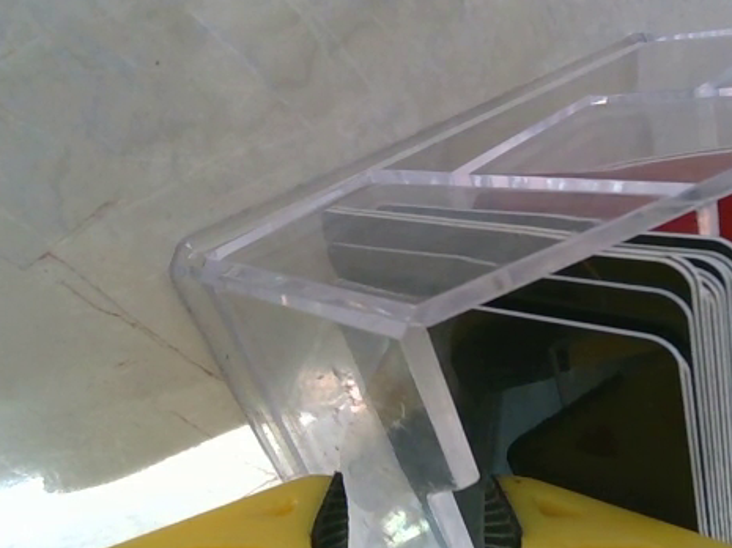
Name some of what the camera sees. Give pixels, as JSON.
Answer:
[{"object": "clear box", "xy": [389, 257]}]

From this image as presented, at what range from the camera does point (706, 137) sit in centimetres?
7.4

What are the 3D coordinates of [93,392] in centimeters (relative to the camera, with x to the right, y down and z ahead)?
(-4.1, 1.8, 9.5)

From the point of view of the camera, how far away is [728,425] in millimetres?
65

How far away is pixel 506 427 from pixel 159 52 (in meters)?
0.067

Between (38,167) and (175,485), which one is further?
(175,485)

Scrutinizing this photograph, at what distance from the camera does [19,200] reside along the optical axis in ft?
0.275

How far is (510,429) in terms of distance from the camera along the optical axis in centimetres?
7.8

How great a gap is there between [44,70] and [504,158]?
64mm

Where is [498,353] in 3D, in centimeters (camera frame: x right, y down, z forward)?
(1.6, 0.9, 7.2)

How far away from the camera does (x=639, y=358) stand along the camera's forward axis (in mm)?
62

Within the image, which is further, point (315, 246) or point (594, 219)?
point (315, 246)

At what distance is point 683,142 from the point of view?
0.075m

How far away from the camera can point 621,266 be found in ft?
0.197

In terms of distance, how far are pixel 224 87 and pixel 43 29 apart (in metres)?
0.023

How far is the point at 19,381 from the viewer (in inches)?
3.57

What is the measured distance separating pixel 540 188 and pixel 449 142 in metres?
0.029
